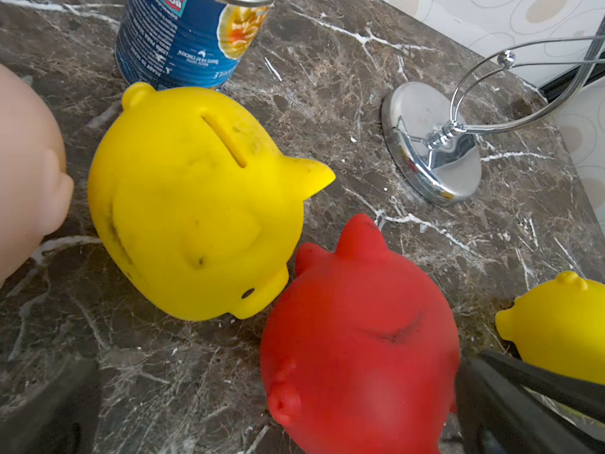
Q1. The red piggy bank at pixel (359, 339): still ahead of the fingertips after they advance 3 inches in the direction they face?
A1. no

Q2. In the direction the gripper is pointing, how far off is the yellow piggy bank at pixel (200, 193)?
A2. The fingertips would draw even with the yellow piggy bank at pixel (200, 193) after a forward move of 2.6 inches.

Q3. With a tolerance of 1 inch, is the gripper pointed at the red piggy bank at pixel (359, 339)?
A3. no

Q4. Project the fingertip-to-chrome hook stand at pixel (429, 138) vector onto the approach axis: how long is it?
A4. Measured along the approach axis, the fingertips are short of the chrome hook stand by 12.1 inches.

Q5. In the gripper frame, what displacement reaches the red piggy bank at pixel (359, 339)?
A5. Using the gripper's own axes, the move from the fingertips to the red piggy bank at pixel (359, 339) is 1.6 inches to the right, 2.0 inches down and 2.2 inches forward.

